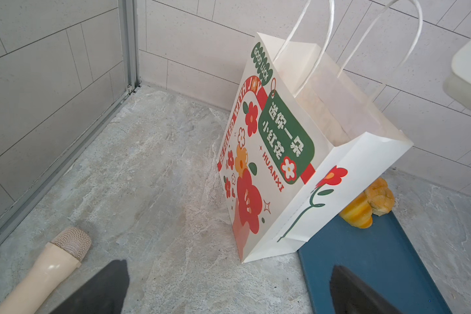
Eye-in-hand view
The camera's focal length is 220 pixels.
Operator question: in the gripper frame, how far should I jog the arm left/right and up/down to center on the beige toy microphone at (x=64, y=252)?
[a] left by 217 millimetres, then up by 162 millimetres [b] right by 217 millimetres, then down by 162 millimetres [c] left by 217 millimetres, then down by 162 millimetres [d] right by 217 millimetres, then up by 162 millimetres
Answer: c
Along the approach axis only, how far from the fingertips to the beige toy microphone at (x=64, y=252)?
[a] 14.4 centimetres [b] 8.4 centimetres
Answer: a
